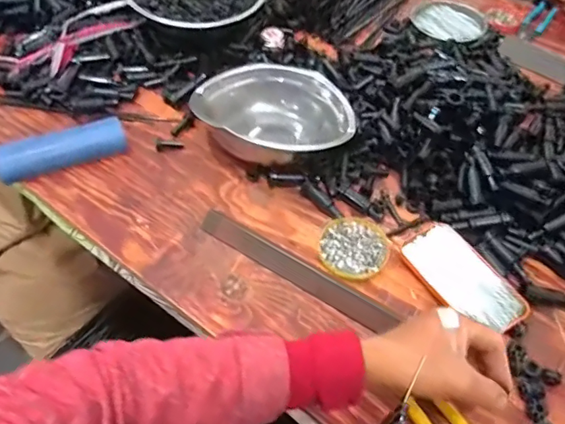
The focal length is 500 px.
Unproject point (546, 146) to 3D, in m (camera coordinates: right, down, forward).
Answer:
(0.365, -0.090, 0.685)

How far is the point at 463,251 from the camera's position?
57.7 centimetres

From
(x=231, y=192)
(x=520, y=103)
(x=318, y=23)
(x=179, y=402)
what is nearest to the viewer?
(x=179, y=402)

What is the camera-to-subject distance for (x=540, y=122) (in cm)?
74.7

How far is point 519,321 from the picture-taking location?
52.7 cm

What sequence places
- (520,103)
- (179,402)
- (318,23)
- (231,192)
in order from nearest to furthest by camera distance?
(179,402), (231,192), (520,103), (318,23)

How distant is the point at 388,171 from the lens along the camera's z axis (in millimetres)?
677

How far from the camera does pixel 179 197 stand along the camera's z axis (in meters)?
0.647

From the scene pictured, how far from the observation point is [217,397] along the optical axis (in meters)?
0.360

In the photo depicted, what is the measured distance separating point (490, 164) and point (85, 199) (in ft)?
1.711

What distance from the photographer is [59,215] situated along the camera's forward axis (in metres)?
0.632

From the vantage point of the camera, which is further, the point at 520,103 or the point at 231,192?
the point at 520,103

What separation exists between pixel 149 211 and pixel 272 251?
0.553ft

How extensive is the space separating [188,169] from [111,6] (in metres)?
0.360

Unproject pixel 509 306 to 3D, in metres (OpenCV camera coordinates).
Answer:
(0.249, 0.104, 0.537)

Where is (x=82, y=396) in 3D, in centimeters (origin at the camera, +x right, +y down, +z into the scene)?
(-12.6, 11.7, 31.0)

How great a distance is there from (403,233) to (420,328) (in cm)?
22.6

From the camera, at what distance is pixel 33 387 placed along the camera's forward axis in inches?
12.04

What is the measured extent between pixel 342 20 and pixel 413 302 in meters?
0.574

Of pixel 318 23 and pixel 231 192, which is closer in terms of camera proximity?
pixel 231 192

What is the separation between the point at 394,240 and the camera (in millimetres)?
601

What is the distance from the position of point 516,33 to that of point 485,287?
1.916 feet
